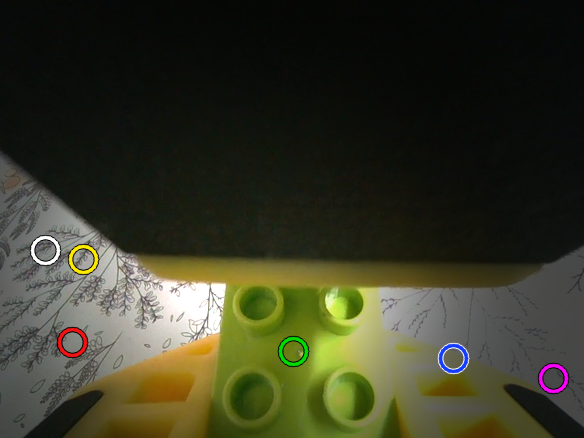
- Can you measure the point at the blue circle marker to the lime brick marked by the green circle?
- ~0.034 m
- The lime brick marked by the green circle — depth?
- ~0.063 m
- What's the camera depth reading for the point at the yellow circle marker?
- ~0.205 m
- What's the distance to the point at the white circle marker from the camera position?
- ~0.210 m
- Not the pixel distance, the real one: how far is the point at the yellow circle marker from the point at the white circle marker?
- ~0.027 m
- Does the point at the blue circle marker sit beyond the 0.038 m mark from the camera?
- Yes
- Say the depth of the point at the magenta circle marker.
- ~0.155 m
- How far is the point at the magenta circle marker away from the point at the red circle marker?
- ~0.227 m
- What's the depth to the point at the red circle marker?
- ~0.176 m
